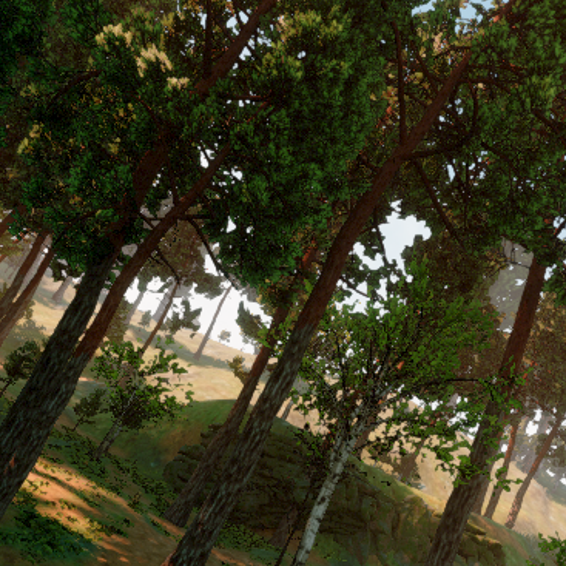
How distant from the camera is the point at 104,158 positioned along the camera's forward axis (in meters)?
24.3

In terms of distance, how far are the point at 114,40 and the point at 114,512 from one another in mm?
17562

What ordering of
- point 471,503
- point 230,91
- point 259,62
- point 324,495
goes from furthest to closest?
point 471,503
point 324,495
point 259,62
point 230,91

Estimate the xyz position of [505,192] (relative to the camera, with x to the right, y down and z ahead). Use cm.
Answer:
(1082, -426, 2426)

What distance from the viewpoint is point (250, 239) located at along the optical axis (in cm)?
1899

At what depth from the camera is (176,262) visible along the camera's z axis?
5070cm

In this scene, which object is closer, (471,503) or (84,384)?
(471,503)

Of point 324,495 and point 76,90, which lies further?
point 324,495

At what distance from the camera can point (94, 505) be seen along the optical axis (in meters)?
19.9

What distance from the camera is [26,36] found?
738 inches

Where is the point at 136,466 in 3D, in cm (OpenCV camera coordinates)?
(-1058, 1342, 3478)

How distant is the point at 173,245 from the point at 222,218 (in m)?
37.5

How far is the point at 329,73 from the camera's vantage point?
15423 millimetres

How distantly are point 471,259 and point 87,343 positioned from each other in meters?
31.7

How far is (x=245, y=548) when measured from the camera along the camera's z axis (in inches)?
1064

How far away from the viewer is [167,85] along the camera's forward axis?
15.9 metres

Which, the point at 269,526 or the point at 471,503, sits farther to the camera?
the point at 269,526

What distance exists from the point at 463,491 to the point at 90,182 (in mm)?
24368

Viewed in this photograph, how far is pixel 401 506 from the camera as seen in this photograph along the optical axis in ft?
129

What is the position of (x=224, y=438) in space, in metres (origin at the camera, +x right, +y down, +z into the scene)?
(-3.20, 8.66, 26.37)

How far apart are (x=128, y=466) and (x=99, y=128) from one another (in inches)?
940

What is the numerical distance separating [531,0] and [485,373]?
39393mm

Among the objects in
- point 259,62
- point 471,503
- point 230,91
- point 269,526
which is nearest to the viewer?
point 230,91
